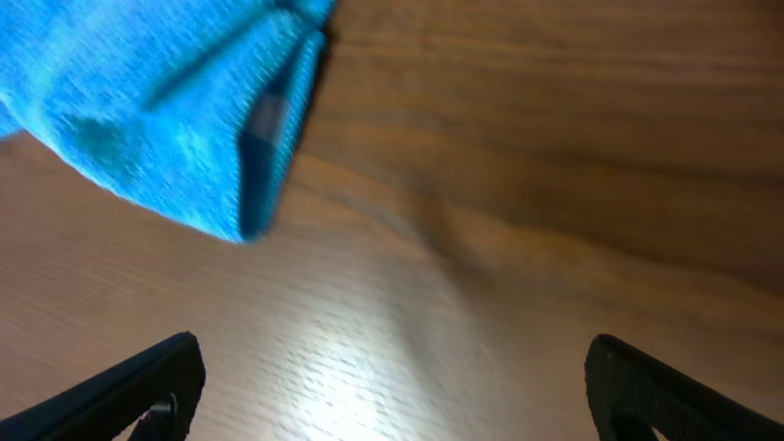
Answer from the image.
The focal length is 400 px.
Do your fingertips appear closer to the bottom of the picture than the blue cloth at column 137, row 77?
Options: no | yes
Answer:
yes
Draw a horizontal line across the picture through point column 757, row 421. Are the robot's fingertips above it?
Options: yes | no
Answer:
yes
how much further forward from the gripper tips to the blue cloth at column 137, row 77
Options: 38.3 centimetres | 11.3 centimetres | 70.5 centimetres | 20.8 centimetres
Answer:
11.3 centimetres
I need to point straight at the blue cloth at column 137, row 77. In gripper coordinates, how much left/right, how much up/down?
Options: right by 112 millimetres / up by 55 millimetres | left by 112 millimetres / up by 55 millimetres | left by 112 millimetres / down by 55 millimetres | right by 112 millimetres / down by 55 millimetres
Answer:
left by 112 millimetres / up by 55 millimetres
